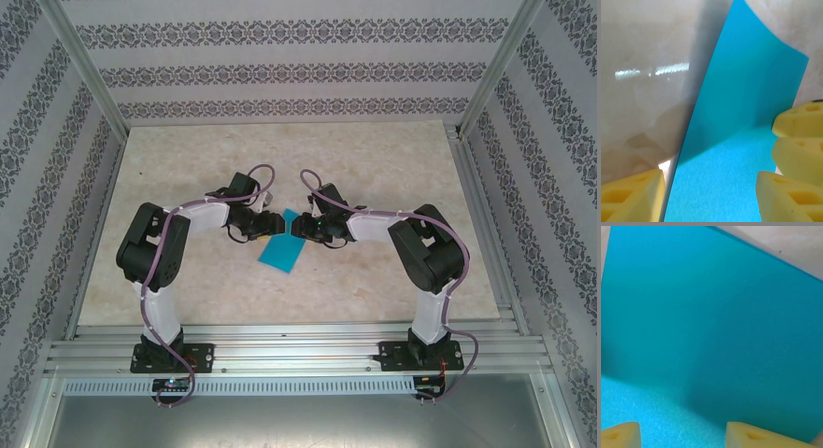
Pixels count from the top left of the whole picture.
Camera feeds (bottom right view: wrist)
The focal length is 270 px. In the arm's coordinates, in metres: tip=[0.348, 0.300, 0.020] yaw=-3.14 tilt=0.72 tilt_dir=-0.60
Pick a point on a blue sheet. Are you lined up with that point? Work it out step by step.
Blue sheet: pixel (737, 323)
Where the gripper would land, going straight down: (697, 426)
Gap right in the image: about 0.016 m
Gap up in the image: about 0.039 m
Image right, in the arm's axes = (cos(yaw), sin(yaw)) = (cos(-3.14), sin(-3.14)) = (-1.000, -0.002)
Image up, in the arm's axes = (-sin(yaw), cos(yaw)) = (0.002, -1.000)
Move = gap right * image right + gap up * image up = 0.016 * (-1.000, -0.002) + 0.039 * (0.002, -1.000) = (-0.016, -0.039) m
Target = tip + move = (0.348, 0.300) + (-0.016, -0.039) = (0.332, 0.261) m
Distance to move = sqrt((-0.016)^2 + (-0.039)^2) = 0.042 m
Lined up (within 0.02 m)? 0.042 >= 0.02, so no
